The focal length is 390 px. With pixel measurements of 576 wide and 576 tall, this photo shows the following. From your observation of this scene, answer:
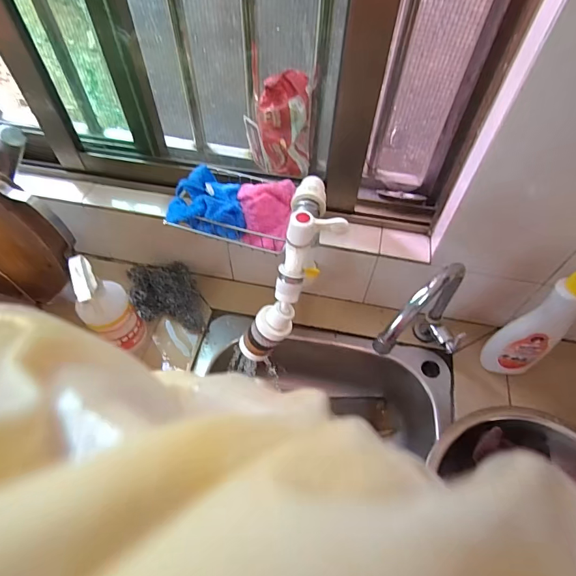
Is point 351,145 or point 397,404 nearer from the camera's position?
point 351,145

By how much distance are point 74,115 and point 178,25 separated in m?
0.277

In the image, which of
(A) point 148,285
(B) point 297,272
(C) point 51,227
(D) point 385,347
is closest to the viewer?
(B) point 297,272

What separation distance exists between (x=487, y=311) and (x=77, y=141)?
74.2cm

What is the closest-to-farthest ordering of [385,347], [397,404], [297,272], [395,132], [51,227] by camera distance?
[297,272], [385,347], [51,227], [397,404], [395,132]

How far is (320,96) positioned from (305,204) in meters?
0.242

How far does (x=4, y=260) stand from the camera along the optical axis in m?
0.613

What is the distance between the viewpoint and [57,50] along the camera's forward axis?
0.627 meters

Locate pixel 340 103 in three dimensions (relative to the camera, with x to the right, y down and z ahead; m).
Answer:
(0.066, -0.232, 0.494)

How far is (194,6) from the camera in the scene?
106.5cm

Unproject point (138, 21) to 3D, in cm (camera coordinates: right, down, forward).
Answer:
(-42.2, -75.3, 110.7)

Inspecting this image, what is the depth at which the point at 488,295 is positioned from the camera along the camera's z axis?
66.7 cm

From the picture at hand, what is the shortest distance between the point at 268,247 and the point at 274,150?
0.544 ft

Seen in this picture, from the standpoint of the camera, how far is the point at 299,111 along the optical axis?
22.47 inches

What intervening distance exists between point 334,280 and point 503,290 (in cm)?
27.7

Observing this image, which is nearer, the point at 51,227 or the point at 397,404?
the point at 51,227

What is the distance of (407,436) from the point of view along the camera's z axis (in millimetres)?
712

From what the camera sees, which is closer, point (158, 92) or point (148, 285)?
point (148, 285)

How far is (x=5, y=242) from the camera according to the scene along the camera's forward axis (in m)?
0.578

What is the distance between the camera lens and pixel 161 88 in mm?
1258

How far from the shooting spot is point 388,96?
57.9 cm

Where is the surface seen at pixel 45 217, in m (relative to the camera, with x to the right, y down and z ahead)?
(-0.327, -0.095, 0.528)

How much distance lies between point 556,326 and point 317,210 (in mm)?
369
